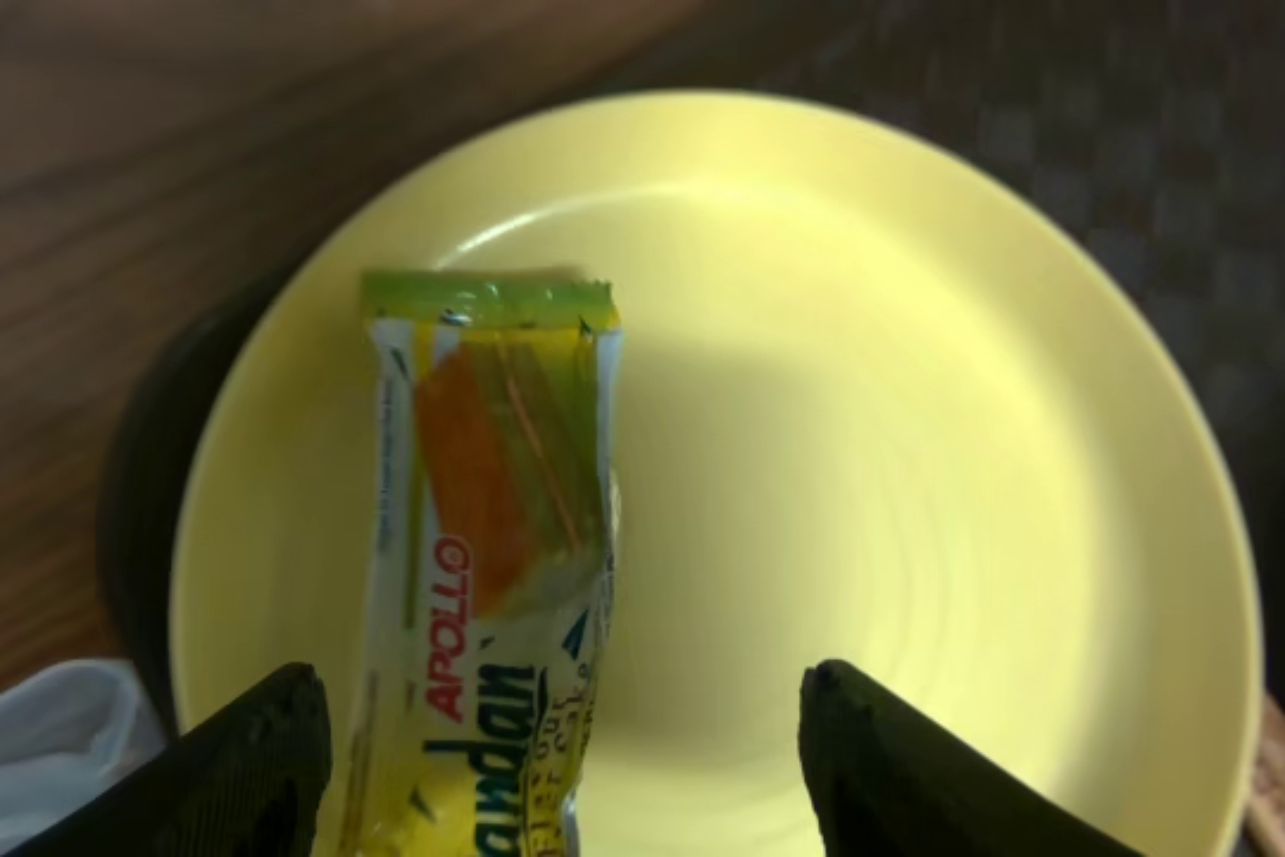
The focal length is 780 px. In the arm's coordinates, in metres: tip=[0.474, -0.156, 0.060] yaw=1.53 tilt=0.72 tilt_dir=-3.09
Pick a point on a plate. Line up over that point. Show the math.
Plate: at (929, 496)
Where the gripper would land: (574, 682)
Offset right in the picture: about 0.069 m
Offset up in the picture: about 0.035 m
Picture right, in the arm's axes = (cos(yaw), sin(yaw)) = (cos(1.53), sin(1.53)) = (0.041, 0.999)
Picture up, in the arm's axes = (-sin(yaw), cos(yaw)) = (-0.999, 0.041)
Move = offset right * picture right + offset up * picture up = 0.069 * (0.041, 0.999) + 0.035 * (-0.999, 0.041) = (-0.032, 0.070) m
New position = tip + move = (0.474, -0.156) + (-0.032, 0.070) = (0.442, -0.086) m
Length of the move = sqrt((-0.032)^2 + 0.070^2) = 0.077 m
Lined up before the move (within 0.02 m)? 0.077 >= 0.02, so no
